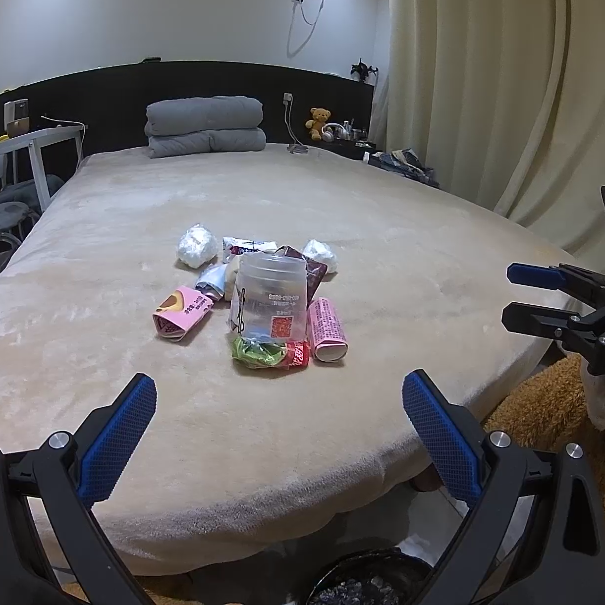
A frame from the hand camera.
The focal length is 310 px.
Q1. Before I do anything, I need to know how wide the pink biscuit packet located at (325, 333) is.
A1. 3.2 cm

